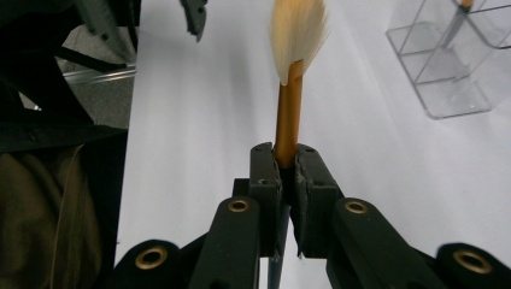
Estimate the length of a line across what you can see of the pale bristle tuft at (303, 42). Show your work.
Actual size ≈ 1.6 cm
Opposite edges: (271, 42), (322, 42)
Size in the image = 322 − 271 = 51 px
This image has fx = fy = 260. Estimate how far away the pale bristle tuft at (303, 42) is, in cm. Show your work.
Distance = focal length × actual size ÷ size in the image = 260 × 1.6 ÷ 51 = 8.2 cm
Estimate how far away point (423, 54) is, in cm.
24.1
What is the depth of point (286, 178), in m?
0.097
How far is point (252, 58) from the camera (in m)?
0.311
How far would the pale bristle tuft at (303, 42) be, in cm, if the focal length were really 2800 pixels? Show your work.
Distance = focal length × actual size ÷ size in the image = 2800 × 1.6 ÷ 51 = 87.8 cm
